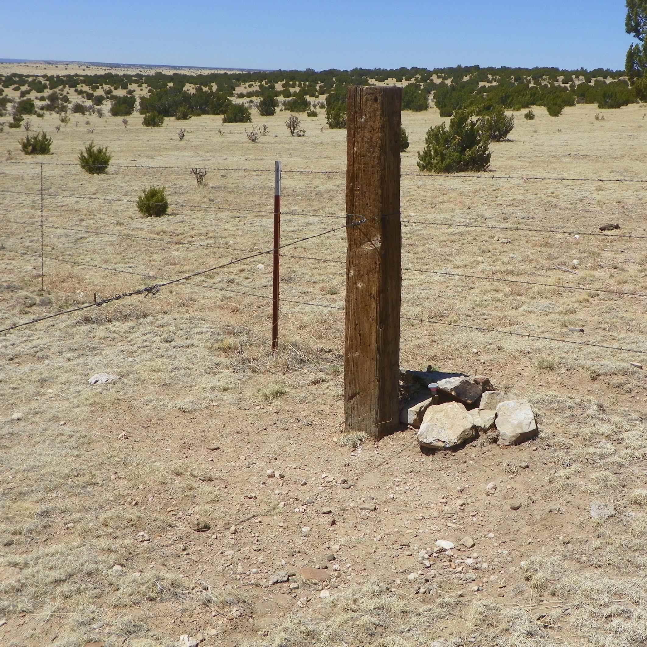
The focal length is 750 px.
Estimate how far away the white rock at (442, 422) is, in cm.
473.4
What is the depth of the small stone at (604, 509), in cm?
387.1
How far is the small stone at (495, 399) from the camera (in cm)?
498.0
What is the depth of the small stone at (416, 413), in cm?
500.8
